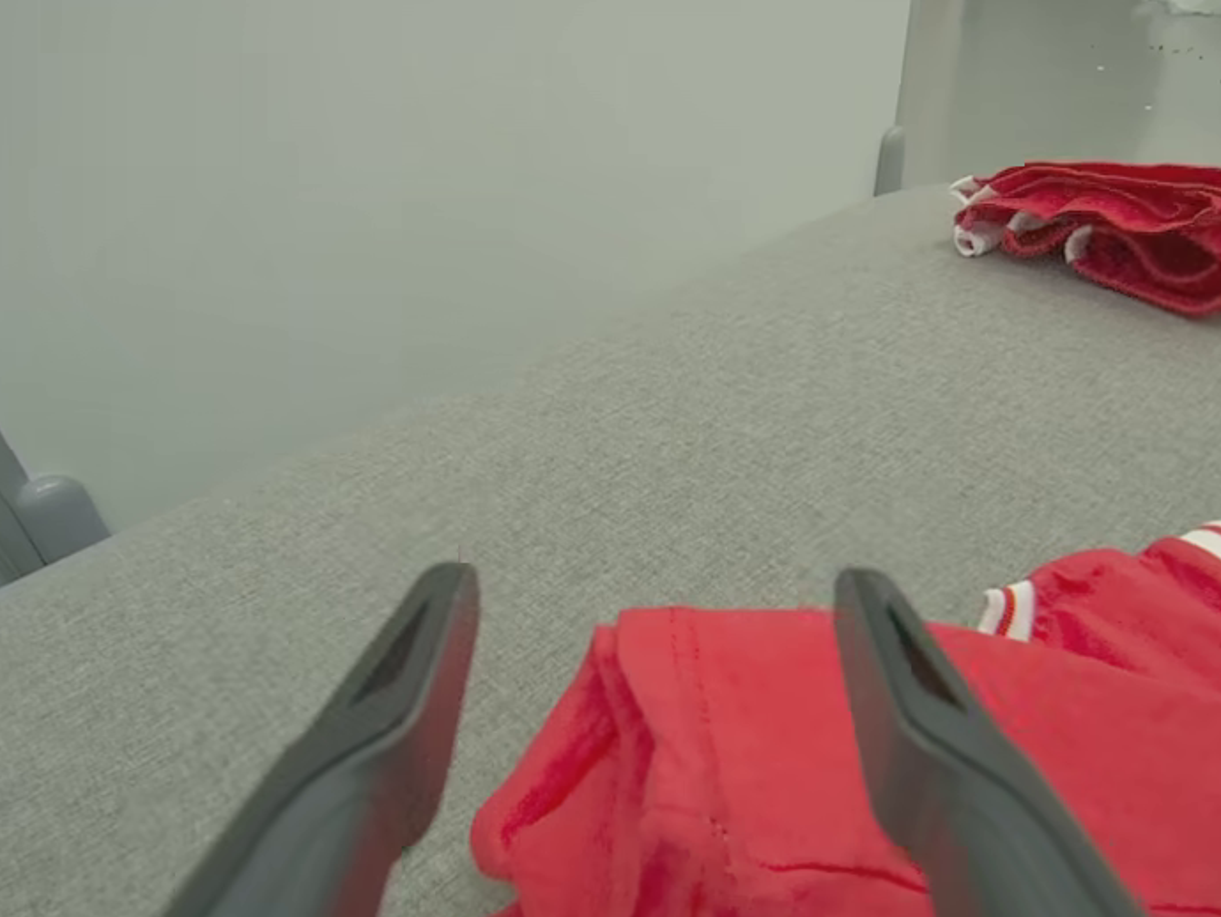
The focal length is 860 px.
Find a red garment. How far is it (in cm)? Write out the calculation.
Pixel: (1205, 238)
Edges: (1166, 165), (1168, 308)
Span in the image = sqrt((1168 - 1166)^2 + (308 - 165)^2) = 143 px
True span ≈ 6.0 cm
Distance = focal length * true span / span in the image = 860 * 6.0 / 143 = 36.1 cm
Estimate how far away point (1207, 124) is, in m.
1.819
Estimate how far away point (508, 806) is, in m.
0.165
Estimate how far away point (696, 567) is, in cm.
25.6
